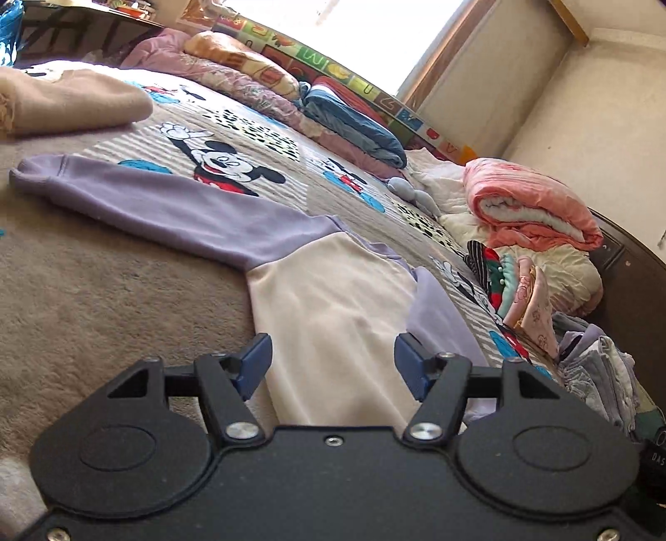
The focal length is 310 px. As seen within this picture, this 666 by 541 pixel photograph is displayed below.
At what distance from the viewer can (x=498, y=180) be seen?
3.282ft

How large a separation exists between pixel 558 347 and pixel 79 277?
0.88m

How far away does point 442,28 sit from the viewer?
57.51 inches

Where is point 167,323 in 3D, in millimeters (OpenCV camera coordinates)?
(-100, 33, 164)

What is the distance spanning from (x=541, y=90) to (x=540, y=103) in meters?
0.13

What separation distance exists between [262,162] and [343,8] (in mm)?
1623

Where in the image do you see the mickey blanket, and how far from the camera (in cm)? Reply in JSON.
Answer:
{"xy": [104, 291], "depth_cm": 14.8}

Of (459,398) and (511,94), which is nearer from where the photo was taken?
(459,398)

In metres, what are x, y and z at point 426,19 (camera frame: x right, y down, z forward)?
(0.591, -1.596, 1.447)

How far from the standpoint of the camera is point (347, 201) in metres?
0.61

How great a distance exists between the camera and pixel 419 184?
138.8 cm

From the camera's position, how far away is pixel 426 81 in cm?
158.3

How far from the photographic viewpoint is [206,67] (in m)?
1.01

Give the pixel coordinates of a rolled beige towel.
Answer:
(63, 104)

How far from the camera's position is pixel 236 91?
1062 mm

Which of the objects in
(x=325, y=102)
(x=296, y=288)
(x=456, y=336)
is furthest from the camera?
(x=325, y=102)

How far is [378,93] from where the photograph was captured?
1.56 meters

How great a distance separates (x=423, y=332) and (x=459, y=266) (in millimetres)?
525

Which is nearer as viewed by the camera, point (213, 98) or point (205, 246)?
point (205, 246)
